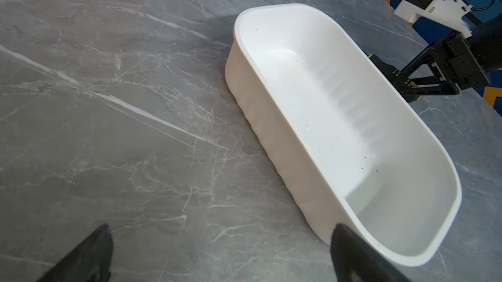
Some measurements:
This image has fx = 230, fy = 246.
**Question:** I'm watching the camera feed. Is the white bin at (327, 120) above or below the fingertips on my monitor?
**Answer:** Above

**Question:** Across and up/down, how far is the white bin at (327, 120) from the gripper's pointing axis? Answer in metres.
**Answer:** Right: 0.134 m / down: 0.056 m

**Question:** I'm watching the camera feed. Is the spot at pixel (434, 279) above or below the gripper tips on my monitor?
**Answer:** Below

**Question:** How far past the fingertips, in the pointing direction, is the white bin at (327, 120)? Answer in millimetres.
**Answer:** 194 mm

